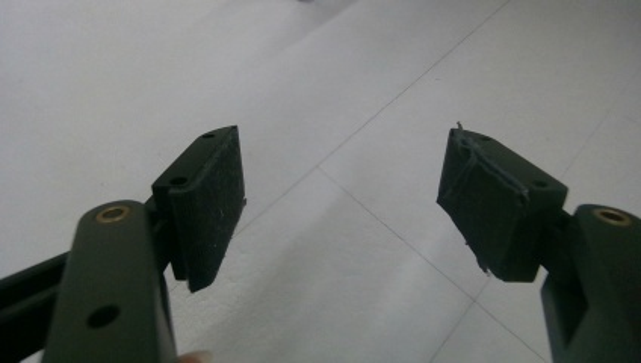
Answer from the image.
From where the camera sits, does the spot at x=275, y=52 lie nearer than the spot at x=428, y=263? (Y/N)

N.

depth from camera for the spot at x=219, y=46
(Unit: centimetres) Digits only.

21.1

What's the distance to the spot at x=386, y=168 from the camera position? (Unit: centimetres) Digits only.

16.7

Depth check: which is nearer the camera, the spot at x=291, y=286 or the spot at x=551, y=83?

spot at x=291, y=286

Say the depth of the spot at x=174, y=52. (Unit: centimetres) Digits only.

20.8

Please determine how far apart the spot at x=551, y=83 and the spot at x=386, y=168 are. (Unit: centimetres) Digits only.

12.0

